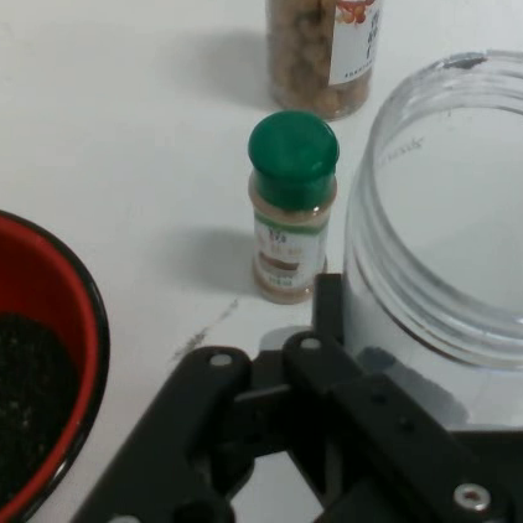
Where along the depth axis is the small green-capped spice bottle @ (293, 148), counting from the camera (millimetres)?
About 293 millimetres.
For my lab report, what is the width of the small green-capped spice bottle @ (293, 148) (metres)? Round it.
Something like 0.03 metres.
